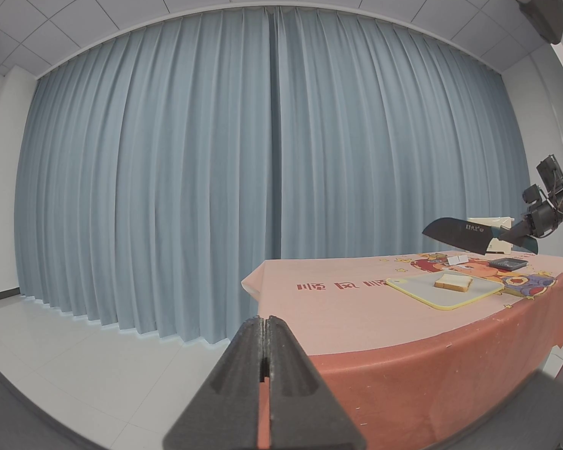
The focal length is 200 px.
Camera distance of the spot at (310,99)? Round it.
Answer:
1.2 m
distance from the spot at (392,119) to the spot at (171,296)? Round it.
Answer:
2.1 m
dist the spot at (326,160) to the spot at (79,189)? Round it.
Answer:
2.0 m
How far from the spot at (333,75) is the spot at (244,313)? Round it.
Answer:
1.8 m
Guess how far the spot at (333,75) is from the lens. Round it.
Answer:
1.2 m
